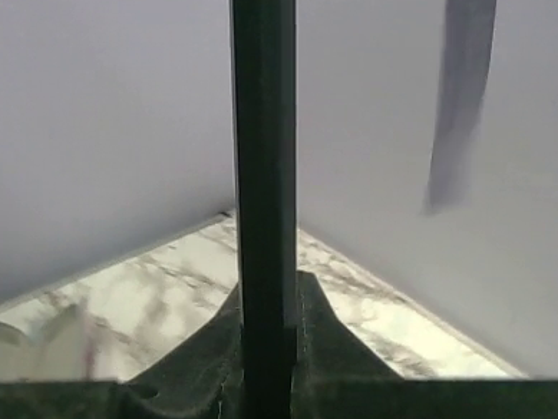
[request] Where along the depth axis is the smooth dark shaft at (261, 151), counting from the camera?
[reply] approx. 2.9 inches
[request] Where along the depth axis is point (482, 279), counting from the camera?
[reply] approx. 25.5 inches
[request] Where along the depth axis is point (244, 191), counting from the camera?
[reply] approx. 3.0 inches
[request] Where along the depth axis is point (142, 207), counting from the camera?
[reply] approx. 34.8 inches
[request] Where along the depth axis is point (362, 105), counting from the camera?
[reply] approx. 27.8 inches
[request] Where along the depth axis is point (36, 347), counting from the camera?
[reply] approx. 26.8 inches
